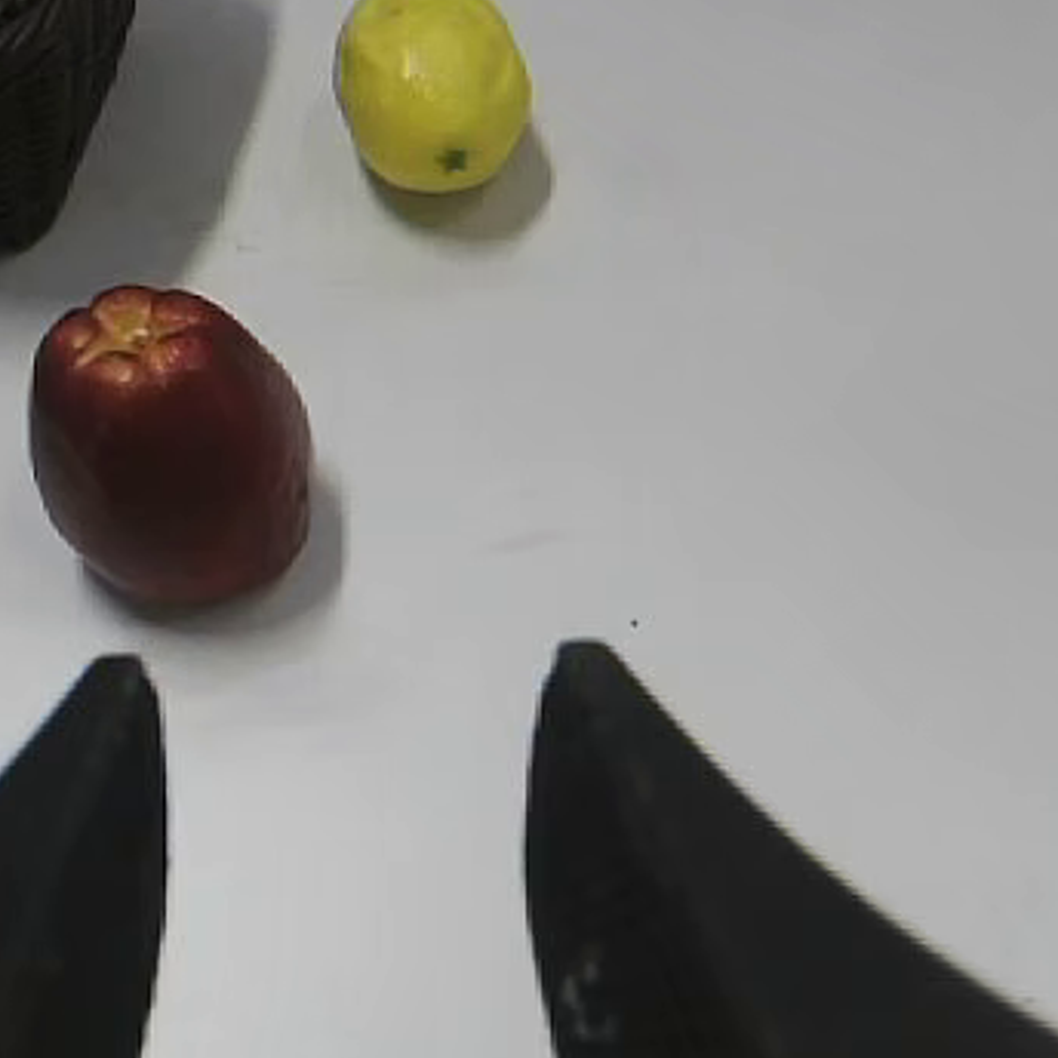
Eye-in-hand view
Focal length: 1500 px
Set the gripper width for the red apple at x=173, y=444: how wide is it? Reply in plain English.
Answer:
I'd put it at 0.072m.
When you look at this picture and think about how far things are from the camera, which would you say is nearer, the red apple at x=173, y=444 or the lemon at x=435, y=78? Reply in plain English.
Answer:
the red apple
